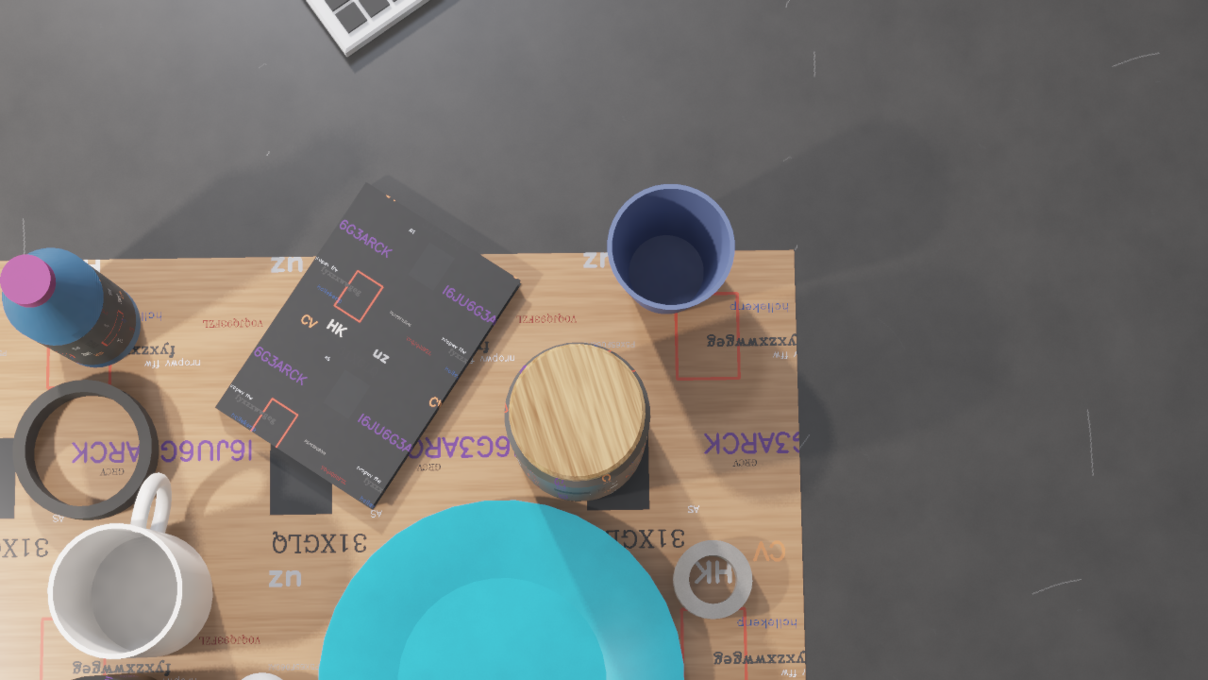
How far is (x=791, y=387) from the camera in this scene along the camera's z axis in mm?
1443

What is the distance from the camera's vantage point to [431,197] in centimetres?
146.1

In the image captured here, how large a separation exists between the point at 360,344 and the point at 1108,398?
50.7 centimetres

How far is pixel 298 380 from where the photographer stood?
1.43 meters

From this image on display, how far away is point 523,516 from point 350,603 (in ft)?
0.42

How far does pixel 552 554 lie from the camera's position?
141.6 cm

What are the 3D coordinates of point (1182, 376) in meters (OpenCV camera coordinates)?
(0.393, 0.025, 1.445)

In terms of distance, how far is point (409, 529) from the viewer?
141.3 cm

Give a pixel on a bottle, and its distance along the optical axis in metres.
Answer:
(69,307), 1.300 metres

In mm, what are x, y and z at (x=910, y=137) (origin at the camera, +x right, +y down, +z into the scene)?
(211, -140, 1468)

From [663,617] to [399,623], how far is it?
17.5 centimetres

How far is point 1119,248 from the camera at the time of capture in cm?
145.8

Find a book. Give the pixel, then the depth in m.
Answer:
(369,346), 1.432 m

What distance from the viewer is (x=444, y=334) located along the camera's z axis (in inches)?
56.44

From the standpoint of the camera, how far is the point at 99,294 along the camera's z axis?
1329mm

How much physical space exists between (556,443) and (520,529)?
15.0 centimetres

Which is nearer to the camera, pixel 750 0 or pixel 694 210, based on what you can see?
pixel 694 210
